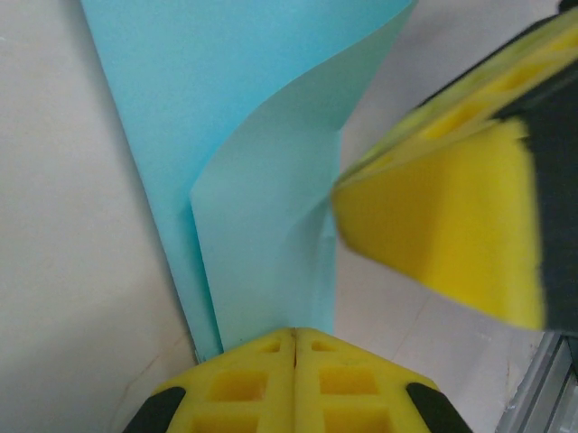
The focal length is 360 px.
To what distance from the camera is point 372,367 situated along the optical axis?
6.9 centimetres

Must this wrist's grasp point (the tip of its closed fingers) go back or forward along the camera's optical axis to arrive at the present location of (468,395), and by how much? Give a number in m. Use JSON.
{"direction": "forward", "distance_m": 0.059}

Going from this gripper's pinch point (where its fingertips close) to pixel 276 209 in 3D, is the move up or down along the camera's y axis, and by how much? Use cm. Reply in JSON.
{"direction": "up", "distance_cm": 3.6}

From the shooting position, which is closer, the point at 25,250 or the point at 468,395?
the point at 25,250

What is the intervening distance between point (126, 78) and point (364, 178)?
0.166 feet

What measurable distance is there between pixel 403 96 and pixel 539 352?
0.175 metres

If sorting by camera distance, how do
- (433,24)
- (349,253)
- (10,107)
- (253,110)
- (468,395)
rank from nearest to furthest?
1. (10,107)
2. (253,110)
3. (349,253)
4. (433,24)
5. (468,395)

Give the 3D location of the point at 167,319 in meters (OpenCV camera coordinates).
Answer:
(-0.026, 0.022, 0.076)

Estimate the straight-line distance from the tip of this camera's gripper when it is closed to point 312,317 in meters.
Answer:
0.010

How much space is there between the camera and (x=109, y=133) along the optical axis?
6.9 cm

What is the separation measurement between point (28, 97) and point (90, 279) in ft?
0.113

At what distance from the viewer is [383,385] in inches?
2.48

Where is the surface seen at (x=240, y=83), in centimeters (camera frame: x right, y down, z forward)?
(-1.2, -3.2, 8.6)

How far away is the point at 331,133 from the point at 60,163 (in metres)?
0.068

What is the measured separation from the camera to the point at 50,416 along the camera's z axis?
0.211ft

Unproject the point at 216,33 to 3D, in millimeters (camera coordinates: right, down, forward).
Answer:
(-17, -42, 81)

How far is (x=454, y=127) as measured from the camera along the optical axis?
66 mm

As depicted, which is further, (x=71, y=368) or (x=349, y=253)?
(x=349, y=253)

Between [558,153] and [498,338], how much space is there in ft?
0.501

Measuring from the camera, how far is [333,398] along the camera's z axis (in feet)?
0.195

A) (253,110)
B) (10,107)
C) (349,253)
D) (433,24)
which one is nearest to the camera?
(10,107)

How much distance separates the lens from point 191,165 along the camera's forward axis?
0.078 meters

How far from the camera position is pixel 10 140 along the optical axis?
60 mm

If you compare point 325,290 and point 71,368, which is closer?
point 71,368

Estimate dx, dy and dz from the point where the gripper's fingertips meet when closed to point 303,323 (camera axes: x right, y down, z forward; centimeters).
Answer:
(0.2, -0.5, 0.4)

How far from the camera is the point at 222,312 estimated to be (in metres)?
0.083
